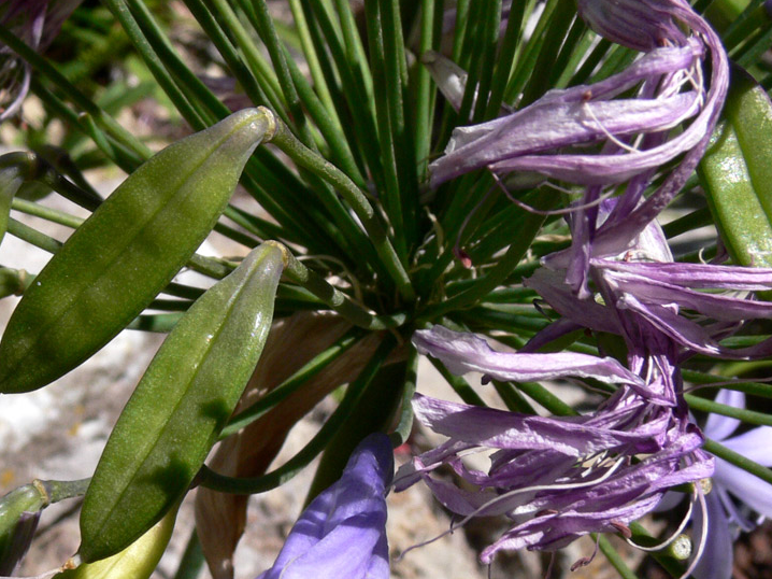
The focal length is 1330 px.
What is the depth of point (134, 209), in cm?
13.9
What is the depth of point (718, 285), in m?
0.14
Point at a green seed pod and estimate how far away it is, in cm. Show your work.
Pixel: (181, 407)
Edges: (89, 562), (279, 243)
Apparent size = √((279 - 89)² + (562 - 243)²) = 371 px
Real size ≈ 3.9 cm
Depth = focal length · real size / apparent size = 1330 · 3.9 / 371 = 14.0 cm
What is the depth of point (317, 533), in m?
0.16
